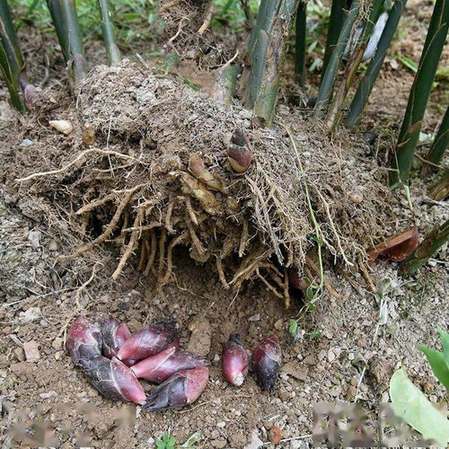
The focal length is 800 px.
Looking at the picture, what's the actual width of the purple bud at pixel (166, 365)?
0.9 in
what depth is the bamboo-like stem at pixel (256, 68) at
28.4 in
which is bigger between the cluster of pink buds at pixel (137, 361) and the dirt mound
the dirt mound
